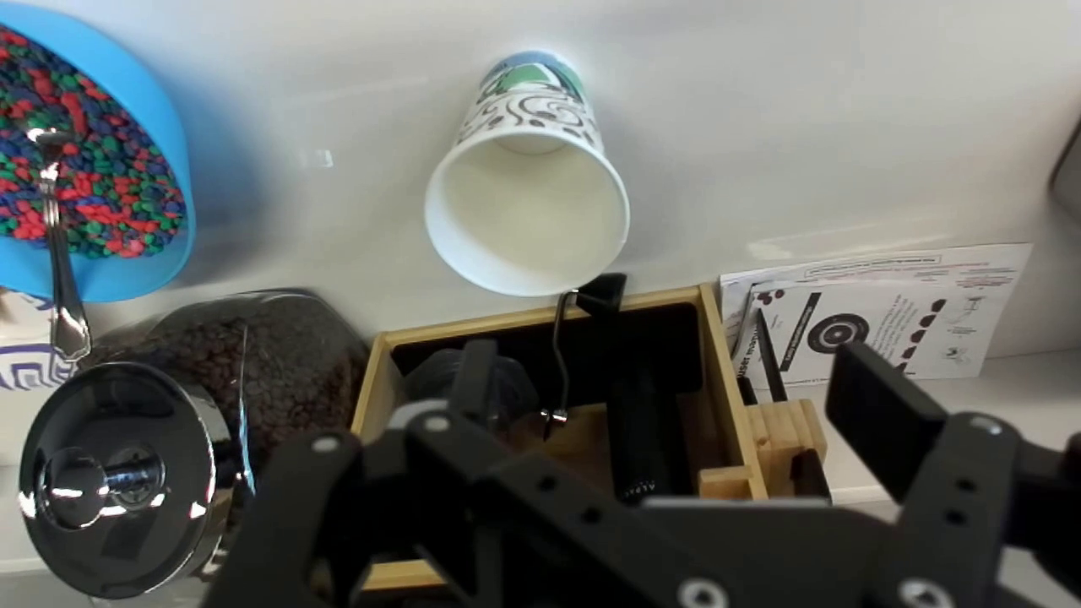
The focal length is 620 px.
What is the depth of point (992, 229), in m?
0.41
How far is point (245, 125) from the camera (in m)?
0.36
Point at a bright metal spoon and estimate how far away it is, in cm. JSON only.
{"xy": [69, 334], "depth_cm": 36.9}
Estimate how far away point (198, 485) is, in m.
0.34
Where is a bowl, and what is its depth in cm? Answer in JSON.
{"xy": [114, 279], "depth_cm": 37.1}
